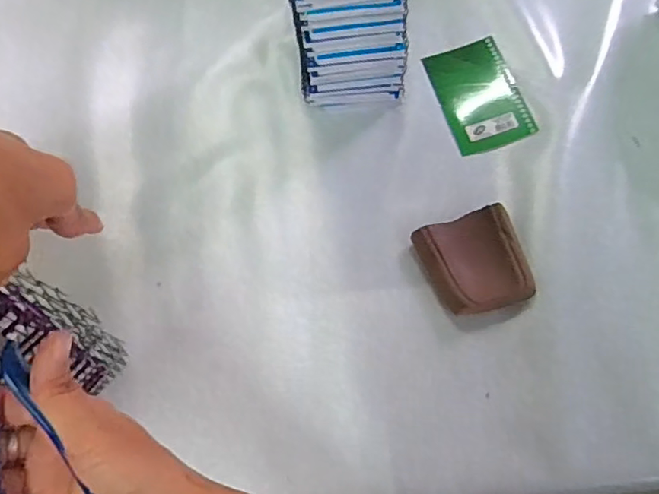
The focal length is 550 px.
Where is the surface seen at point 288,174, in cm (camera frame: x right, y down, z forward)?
(-4.0, -7.1, 56.0)

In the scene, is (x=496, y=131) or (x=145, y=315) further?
(x=496, y=131)

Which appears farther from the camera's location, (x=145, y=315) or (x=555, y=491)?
(x=145, y=315)

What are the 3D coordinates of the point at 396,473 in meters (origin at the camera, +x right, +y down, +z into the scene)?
(0.053, 0.180, 0.421)

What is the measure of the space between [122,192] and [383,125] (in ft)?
0.879

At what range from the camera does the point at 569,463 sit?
1.382 ft

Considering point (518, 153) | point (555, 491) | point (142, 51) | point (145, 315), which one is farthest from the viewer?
point (142, 51)

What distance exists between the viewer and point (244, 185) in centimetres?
55.5

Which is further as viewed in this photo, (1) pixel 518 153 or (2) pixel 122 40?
(2) pixel 122 40

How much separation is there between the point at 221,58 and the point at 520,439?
493 millimetres

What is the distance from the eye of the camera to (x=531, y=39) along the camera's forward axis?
2.020 feet

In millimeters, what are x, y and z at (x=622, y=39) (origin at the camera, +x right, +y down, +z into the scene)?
(329, -233, 625)

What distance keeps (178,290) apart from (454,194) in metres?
0.271

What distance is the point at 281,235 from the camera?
0.527 m

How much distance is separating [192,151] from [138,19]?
204mm

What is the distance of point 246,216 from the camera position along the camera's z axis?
0.538m

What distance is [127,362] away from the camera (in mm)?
471

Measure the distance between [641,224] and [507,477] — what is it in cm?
27.5

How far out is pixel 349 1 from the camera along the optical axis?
0.483 meters

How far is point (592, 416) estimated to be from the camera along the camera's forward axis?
0.438 m

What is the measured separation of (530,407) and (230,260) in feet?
0.966

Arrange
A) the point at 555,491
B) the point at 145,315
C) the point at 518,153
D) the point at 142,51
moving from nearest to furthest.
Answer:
the point at 555,491
the point at 145,315
the point at 518,153
the point at 142,51

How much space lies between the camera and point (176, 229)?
1.728 feet
